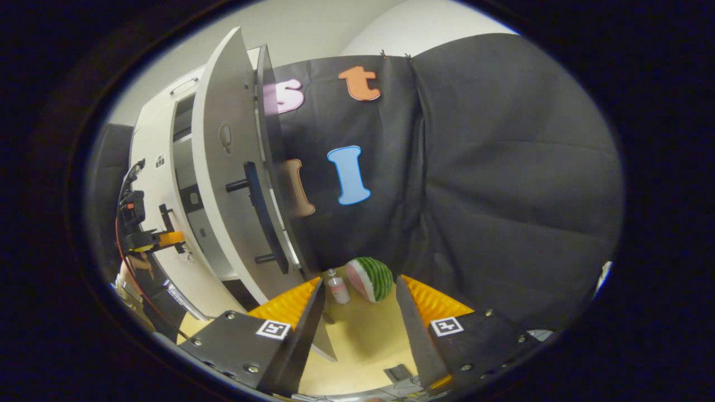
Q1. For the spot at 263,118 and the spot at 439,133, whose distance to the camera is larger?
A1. the spot at 439,133

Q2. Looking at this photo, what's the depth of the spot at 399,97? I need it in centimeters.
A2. approximately 67.8 cm

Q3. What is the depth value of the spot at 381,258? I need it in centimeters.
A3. approximately 81.1 cm

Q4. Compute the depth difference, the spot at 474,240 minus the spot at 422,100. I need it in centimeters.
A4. approximately -9.9 cm

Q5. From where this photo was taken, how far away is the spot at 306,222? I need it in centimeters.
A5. approximately 70.1 cm

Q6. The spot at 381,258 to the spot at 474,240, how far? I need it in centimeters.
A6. approximately 43.4 cm

